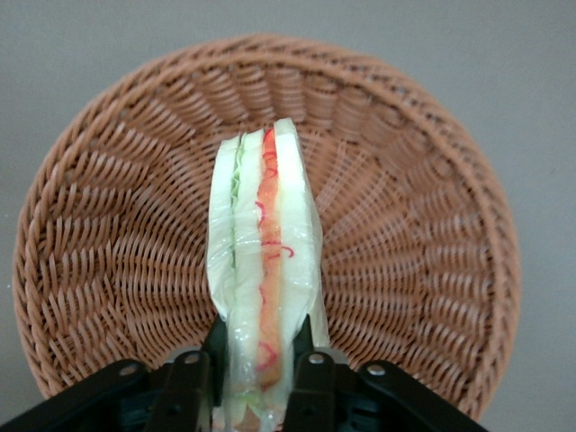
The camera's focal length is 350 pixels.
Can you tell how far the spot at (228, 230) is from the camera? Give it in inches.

6 inches

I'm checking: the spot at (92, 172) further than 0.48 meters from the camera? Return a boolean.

False

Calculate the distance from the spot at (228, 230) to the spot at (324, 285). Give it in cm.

11 centimeters

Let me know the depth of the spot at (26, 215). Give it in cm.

20 centimeters

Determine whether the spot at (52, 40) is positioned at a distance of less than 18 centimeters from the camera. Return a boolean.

False

